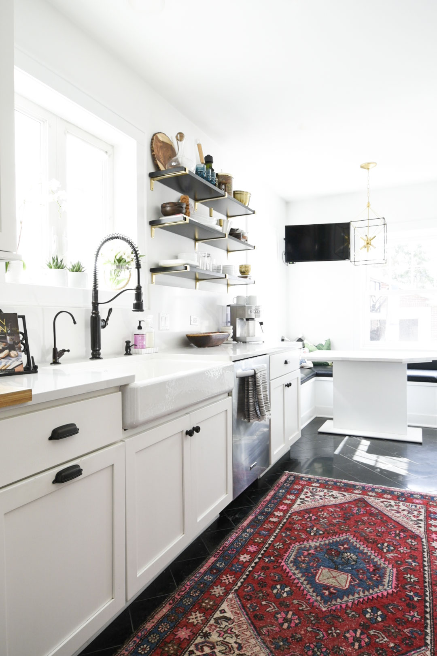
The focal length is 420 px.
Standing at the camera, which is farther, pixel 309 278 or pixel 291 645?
pixel 309 278

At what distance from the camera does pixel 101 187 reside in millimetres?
2635

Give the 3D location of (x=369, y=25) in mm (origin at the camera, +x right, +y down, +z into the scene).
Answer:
(824, -1646, 2303)

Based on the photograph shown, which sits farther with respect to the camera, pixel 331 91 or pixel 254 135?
pixel 254 135

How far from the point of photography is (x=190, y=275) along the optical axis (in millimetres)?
3133

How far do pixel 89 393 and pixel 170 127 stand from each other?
2.42 metres

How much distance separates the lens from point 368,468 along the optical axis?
3.11 meters

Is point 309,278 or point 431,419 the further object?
point 309,278

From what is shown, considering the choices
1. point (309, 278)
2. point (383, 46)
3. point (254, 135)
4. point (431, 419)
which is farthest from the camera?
point (309, 278)

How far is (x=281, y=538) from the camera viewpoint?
2.11m

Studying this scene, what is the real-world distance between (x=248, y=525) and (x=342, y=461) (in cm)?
129

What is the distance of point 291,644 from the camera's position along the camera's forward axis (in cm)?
141

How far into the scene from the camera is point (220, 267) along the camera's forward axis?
344 centimetres

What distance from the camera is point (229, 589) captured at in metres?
1.71

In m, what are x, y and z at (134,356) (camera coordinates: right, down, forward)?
(-0.47, 0.16, 2.35)

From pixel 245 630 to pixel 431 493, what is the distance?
5.56 ft

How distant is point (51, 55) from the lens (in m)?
2.06

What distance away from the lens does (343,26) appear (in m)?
2.30

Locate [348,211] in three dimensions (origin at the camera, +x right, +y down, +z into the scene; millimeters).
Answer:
(1695, -1521, 5504)

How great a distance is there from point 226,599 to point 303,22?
2.80 metres

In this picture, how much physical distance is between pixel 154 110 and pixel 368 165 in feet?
8.38

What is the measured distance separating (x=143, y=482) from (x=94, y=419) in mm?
386

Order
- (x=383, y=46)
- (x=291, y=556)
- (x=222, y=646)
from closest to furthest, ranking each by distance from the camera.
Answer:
1. (x=222, y=646)
2. (x=291, y=556)
3. (x=383, y=46)
